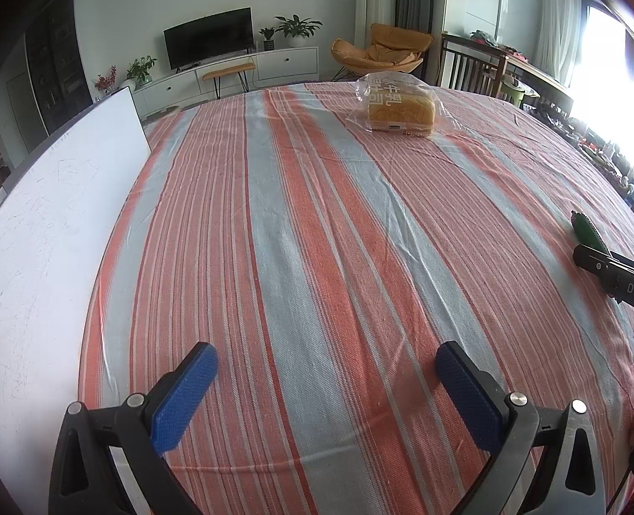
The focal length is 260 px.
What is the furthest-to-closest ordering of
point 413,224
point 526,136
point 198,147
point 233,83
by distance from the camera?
point 233,83
point 526,136
point 198,147
point 413,224

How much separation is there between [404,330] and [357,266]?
45 mm

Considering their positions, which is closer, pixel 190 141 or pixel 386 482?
pixel 386 482

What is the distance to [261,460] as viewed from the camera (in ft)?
0.27

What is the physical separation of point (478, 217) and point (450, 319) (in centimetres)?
9.6

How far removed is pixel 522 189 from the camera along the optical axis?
197mm

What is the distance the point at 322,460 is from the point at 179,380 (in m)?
0.07

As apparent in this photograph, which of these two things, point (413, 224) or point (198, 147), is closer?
point (413, 224)

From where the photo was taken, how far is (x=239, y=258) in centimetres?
14.8

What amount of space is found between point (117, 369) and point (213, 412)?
0.07 m

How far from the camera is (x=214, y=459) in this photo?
0.262 feet

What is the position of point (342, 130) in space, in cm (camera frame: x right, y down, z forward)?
(2.7, -13.9, 25.5)

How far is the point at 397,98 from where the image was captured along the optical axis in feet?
0.71

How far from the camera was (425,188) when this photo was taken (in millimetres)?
188

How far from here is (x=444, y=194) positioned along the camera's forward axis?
184mm

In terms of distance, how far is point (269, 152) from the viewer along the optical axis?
228mm

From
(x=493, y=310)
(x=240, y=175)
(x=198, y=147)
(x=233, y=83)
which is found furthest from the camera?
(x=233, y=83)

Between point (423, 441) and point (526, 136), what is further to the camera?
point (526, 136)

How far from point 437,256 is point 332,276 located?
6.7 centimetres

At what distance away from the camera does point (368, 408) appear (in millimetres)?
95

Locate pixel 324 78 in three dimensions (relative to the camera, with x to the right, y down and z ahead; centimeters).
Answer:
(5.7, -186.8, 221.0)

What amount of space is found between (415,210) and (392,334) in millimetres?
96

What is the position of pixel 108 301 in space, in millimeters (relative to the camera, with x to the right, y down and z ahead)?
(-143, 28, 131)
